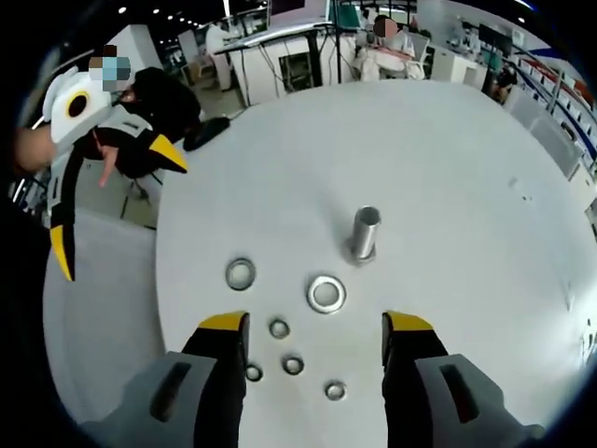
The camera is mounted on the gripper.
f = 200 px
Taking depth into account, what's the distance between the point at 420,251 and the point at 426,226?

Approximately 34mm

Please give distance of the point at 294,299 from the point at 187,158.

Approximately 336mm

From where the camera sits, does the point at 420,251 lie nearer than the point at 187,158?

Yes

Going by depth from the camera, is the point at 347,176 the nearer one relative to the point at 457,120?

Yes

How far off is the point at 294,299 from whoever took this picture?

Approximately 172mm

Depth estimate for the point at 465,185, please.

Approximately 212mm

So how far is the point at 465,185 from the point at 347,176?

Approximately 178mm

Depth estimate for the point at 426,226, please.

Approximately 191mm

